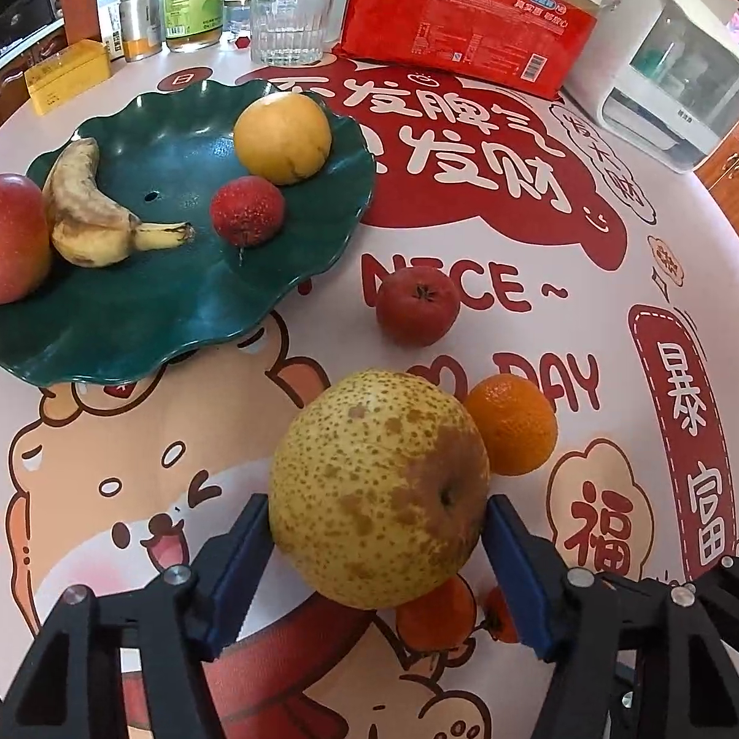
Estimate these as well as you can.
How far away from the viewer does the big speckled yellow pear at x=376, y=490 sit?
Approximately 3.4in
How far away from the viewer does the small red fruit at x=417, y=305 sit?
Approximately 5.6in
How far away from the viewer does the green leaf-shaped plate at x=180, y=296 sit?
Approximately 5.7in
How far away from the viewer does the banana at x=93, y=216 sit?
Approximately 4.6in
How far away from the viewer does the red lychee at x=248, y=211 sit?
Approximately 5.5in
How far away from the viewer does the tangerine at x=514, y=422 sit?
Approximately 5.0in
